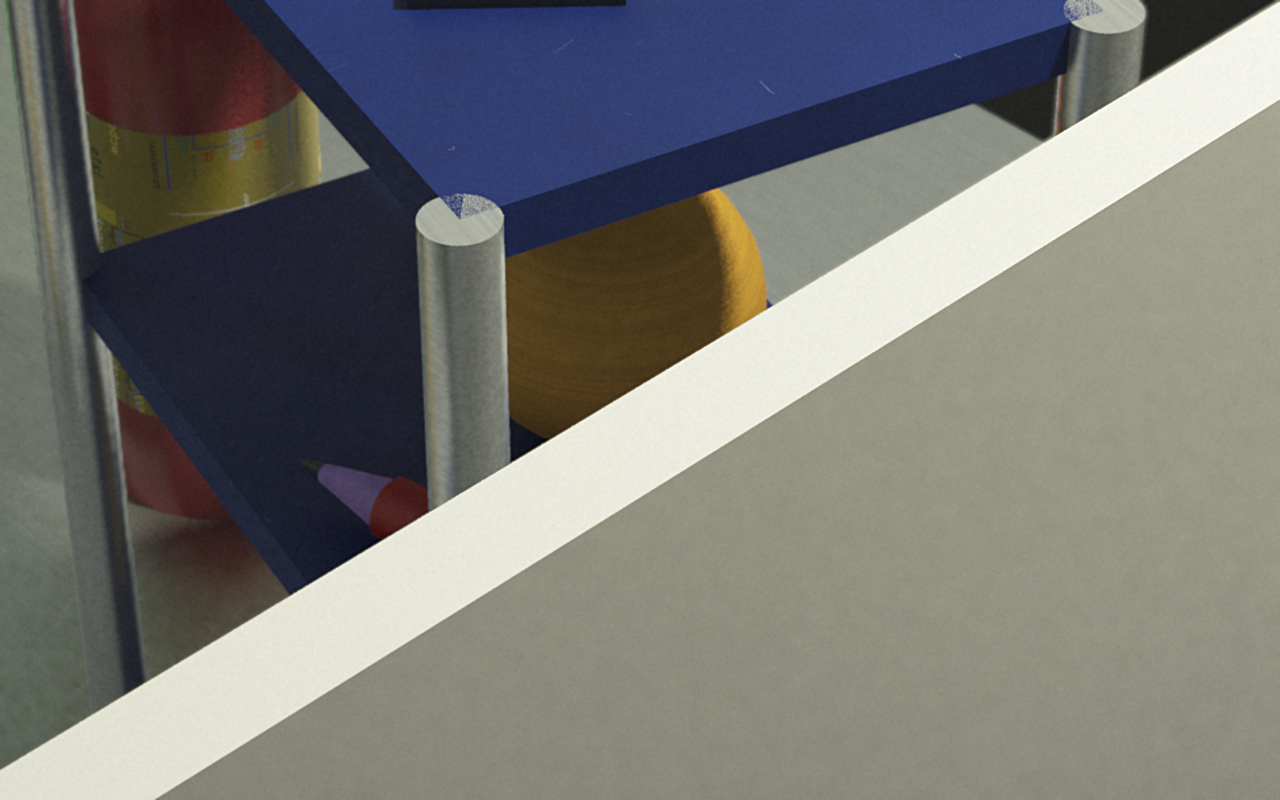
As far as I can tell, the spot at [4, 42] is 1449 millimeters from the camera.
Straight-line distance, the spot at [358, 527] to the spot at [168, 434]: 274 millimeters.
Of the two, the spot at [358, 527] and the spot at [50, 738], the one nearest the camera is the spot at [358, 527].
Depth-wise, of the spot at [1239, 422] and the spot at [168, 434], the nearer is the spot at [1239, 422].
The spot at [419, 655] appears at a camera distance of 576 millimeters.
From where the picture was taken, the spot at [89, 387] is about 1054 millimeters away.
Taking depth into account, the spot at [89, 387] and the spot at [419, 655] are 494 millimeters apart.
